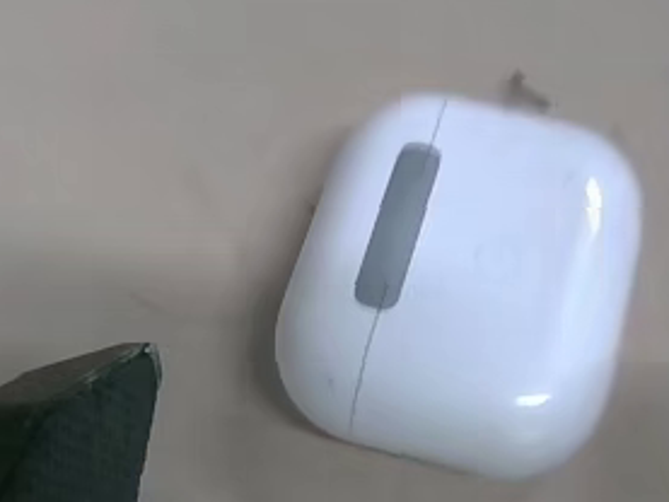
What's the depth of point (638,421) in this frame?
12.2 cm

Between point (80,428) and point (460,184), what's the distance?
6.5 cm

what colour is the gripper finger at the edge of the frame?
It's a very dark grey, close to black.

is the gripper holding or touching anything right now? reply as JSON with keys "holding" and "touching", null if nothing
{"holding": null, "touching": null}

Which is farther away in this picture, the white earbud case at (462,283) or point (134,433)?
the white earbud case at (462,283)

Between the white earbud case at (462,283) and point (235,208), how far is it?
4.4 cm

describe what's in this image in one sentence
A glossy white earbud case with a grey hinge strip lies on a plain beige-grey surface, with a dark gripper finger poking in at the lower left.

